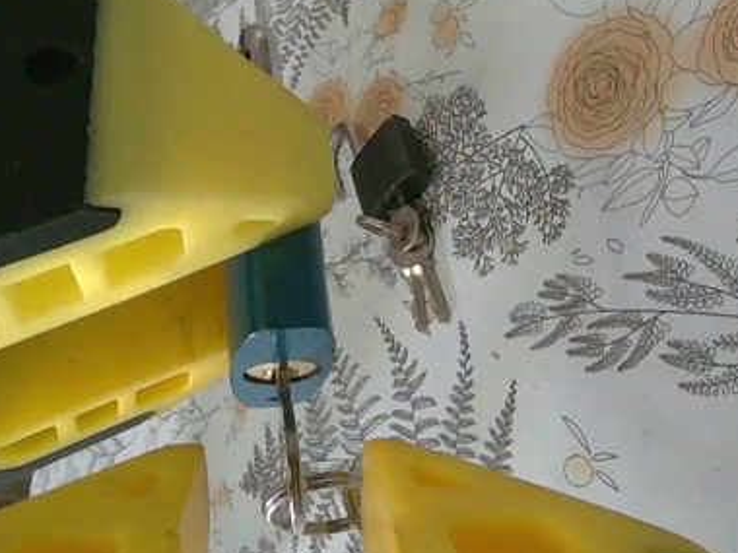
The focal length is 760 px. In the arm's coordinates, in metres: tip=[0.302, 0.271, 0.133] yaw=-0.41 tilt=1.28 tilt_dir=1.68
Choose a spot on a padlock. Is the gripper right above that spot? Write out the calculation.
Padlock: at (276, 280)
Going straight down, the gripper lands at: (285, 480)
Offset right in the picture ≈ 0.007 m
Offset up in the picture ≈ 0.024 m
Picture right, in the arm's axes = (cos(yaw), sin(yaw)) = (cos(-0.41), sin(-0.41)) = (0.917, -0.399)
Picture up, in the arm's axes = (-sin(yaw), cos(yaw)) = (0.399, 0.917)
Move = offset right × picture right + offset up × picture up = 0.007 × (0.917, -0.399) + 0.024 × (0.399, 0.917) = (0.016, 0.019) m
Goal = tip + move = (0.302, 0.271) + (0.016, 0.019) = (0.318, 0.290) m
Length of the move = √(0.016² + 0.019²) = 0.025 m
Lined up (within 0.02 m)? 0.025 ≥ 0.02, so no
